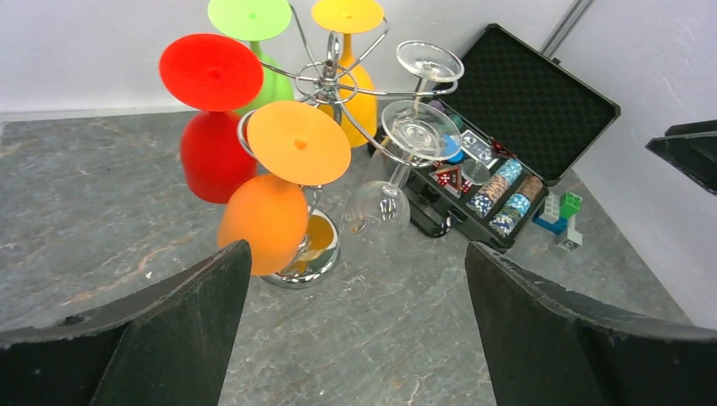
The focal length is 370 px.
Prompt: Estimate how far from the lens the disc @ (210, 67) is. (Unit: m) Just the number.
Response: 0.282

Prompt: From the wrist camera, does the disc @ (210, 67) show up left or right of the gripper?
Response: left

